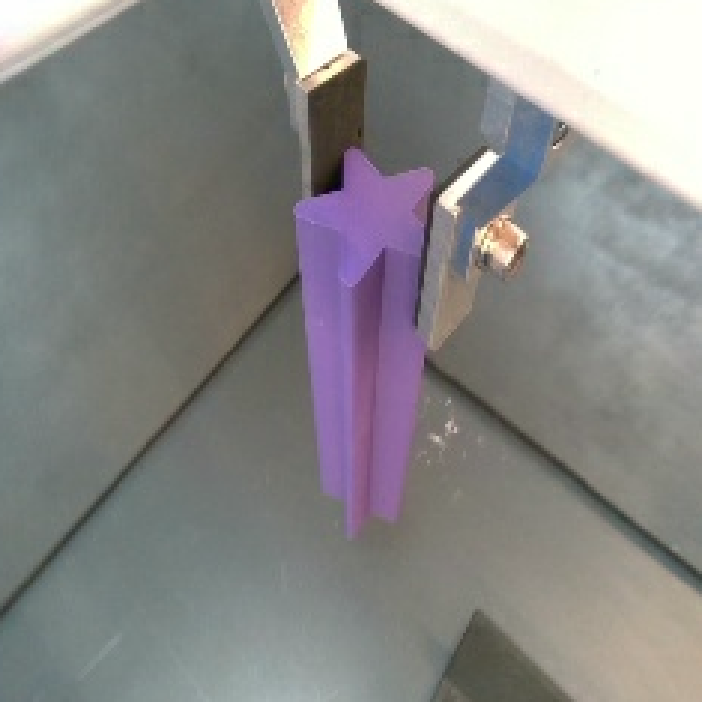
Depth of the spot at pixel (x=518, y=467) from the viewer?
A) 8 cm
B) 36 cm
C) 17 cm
B

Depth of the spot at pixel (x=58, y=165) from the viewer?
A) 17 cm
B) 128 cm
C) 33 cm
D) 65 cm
C

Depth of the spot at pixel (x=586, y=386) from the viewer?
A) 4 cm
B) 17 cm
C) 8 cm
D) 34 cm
D

